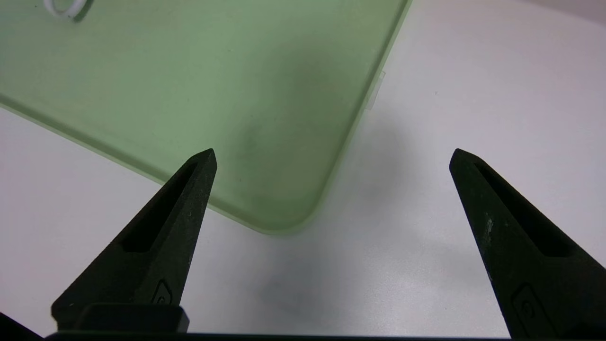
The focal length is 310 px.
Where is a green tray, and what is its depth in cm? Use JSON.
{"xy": [164, 79], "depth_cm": 23.9}
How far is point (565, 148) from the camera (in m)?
0.204
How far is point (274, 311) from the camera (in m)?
0.212
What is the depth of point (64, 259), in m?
0.233
